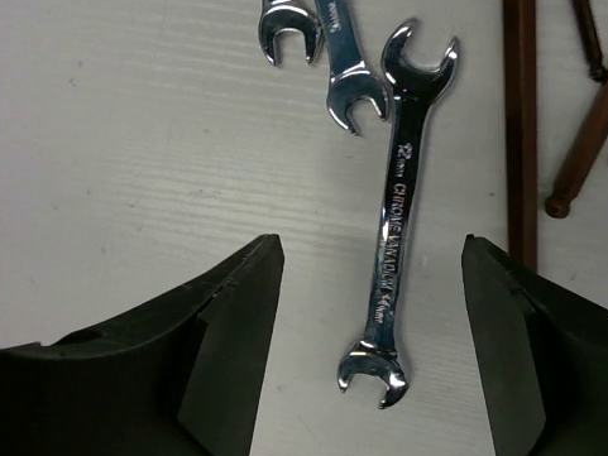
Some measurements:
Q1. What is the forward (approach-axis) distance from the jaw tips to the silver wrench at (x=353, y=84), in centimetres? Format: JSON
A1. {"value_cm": 4.9}

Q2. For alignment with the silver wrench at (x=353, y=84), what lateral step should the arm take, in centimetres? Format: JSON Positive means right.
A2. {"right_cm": -0.6}

